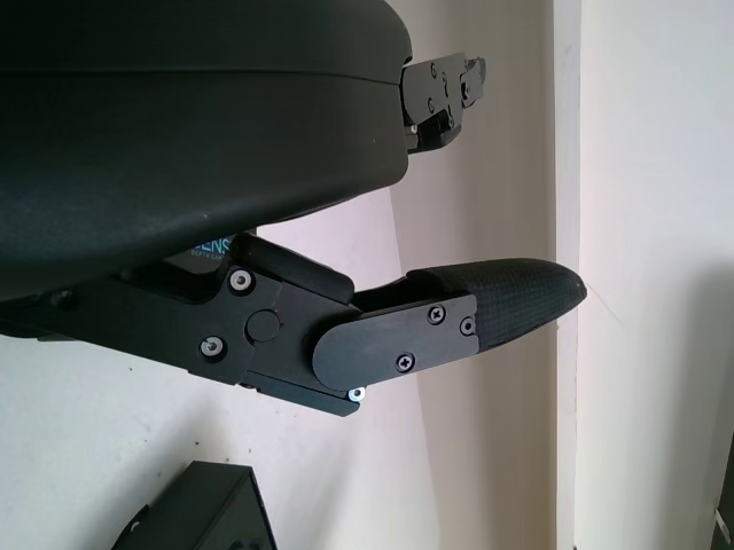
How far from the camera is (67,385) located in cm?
15.4

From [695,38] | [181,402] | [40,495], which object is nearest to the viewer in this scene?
[40,495]

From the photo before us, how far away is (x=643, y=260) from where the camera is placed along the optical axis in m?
0.41

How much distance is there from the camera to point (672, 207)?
0.39m

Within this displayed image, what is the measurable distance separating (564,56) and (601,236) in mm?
159

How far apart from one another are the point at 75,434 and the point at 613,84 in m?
0.41

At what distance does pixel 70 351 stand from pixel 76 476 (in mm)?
44

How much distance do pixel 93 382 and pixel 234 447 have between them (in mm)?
95

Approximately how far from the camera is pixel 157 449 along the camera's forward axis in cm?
18.9

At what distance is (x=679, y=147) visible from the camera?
0.37 m

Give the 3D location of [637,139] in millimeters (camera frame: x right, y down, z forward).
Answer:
(224, -109, 369)

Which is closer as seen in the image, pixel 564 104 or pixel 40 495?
pixel 40 495

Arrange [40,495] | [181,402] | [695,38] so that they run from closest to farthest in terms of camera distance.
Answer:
[40,495] → [181,402] → [695,38]

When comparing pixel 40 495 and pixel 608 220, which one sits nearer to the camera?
pixel 40 495

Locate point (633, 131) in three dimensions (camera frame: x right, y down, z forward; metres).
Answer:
(0.220, -0.115, 0.367)

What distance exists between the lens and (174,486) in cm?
18.9

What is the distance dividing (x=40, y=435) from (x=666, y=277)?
0.47 meters

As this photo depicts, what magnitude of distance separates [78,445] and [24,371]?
0.03m

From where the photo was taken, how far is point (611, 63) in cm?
35.1

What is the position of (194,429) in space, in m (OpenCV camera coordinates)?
(-0.081, 0.074, 0.210)

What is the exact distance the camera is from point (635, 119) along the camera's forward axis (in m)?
0.36

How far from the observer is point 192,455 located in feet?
0.68
